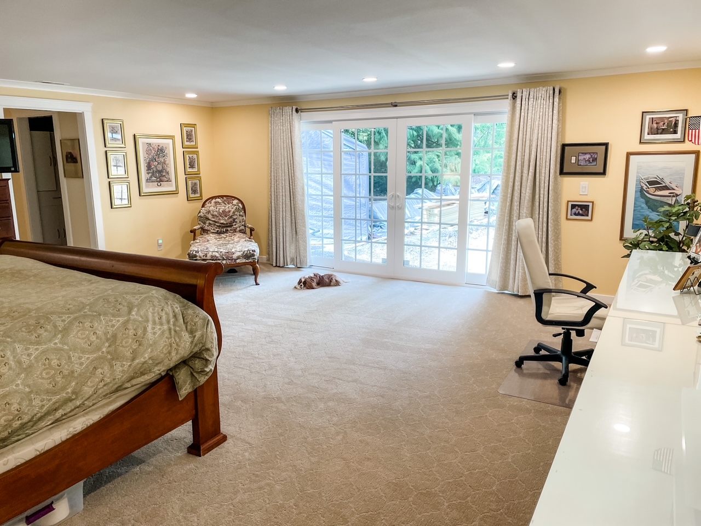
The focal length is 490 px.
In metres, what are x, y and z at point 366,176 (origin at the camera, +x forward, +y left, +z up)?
(6.23, -0.20, 1.10)

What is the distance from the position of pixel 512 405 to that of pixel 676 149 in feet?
10.3

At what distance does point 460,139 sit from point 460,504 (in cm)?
425

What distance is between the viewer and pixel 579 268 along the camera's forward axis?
5070 mm

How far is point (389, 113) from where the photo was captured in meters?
5.88

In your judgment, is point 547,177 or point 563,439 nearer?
point 563,439

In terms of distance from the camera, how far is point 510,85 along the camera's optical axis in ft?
16.9

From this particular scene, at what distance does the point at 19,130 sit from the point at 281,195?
12.0 feet

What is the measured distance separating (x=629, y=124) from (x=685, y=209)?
106 cm

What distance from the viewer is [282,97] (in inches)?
257

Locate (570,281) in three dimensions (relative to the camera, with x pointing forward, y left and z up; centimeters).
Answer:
(516, -232, -19)

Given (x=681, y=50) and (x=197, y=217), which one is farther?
(x=197, y=217)

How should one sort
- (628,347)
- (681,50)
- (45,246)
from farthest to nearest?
(681,50) → (45,246) → (628,347)

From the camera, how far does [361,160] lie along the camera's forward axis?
6.23 metres

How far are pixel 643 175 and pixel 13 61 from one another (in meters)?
5.57

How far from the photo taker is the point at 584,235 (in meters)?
5.00

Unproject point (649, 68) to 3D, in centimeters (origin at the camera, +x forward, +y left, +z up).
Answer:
(443, -269, 175)

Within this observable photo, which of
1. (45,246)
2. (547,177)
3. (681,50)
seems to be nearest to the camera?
(45,246)

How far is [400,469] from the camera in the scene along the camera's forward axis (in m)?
2.35

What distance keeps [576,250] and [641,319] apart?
10.8ft

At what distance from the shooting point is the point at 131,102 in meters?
6.07

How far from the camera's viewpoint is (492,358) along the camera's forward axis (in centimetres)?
366
